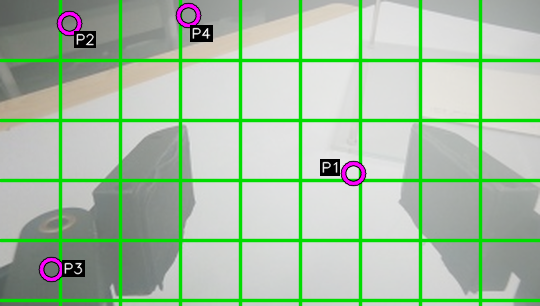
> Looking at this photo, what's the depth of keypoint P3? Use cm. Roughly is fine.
6
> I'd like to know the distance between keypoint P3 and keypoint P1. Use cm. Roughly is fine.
22
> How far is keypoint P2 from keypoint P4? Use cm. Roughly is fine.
86
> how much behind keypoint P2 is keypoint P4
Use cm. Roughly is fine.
72
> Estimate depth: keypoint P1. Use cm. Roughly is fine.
26
